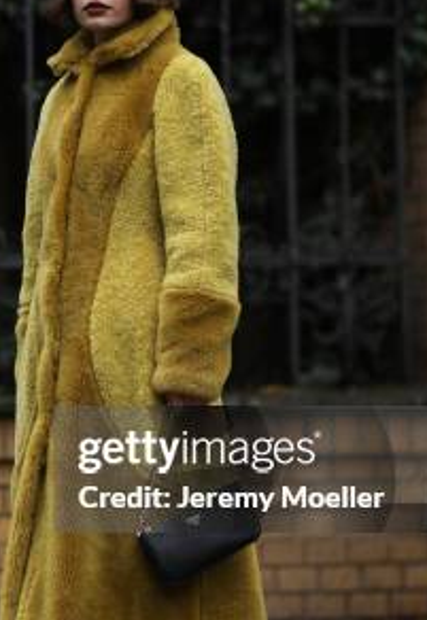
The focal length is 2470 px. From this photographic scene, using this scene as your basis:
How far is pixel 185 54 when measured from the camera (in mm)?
4928

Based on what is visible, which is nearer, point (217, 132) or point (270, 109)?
point (217, 132)

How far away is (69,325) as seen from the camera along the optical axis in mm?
4793

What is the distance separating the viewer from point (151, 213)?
4.81m

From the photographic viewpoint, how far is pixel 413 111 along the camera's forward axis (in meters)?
8.19

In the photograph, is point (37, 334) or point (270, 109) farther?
point (270, 109)

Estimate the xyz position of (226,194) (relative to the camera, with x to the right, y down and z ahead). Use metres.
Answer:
(0.02, -0.22, 4.74)

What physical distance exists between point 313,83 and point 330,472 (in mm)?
1433

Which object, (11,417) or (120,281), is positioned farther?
(11,417)

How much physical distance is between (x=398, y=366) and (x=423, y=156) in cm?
70

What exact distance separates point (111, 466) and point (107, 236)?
467 millimetres

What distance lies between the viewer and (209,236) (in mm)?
4676

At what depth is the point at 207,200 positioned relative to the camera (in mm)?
4705

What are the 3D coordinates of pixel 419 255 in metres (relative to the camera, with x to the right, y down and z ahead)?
(0.68, -0.18, 8.14)

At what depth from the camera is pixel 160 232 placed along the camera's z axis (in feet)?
15.8

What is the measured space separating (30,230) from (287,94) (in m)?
3.04

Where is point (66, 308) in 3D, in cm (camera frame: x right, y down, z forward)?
(-29, 0, 481)

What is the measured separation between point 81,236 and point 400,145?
3345 mm

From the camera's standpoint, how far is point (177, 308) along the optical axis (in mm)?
4626

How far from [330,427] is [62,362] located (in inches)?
113

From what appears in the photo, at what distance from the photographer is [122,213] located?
190 inches
